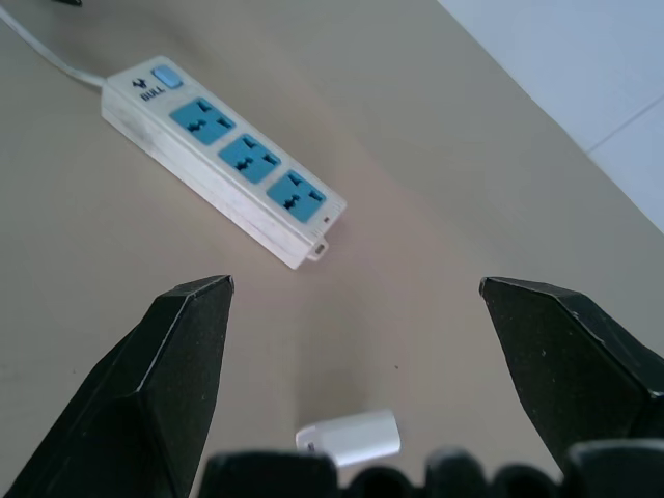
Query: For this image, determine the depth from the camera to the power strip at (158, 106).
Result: About 10.6 inches.
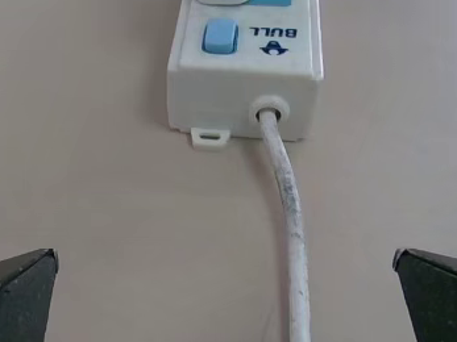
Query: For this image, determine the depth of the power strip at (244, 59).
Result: About 7.4 inches.
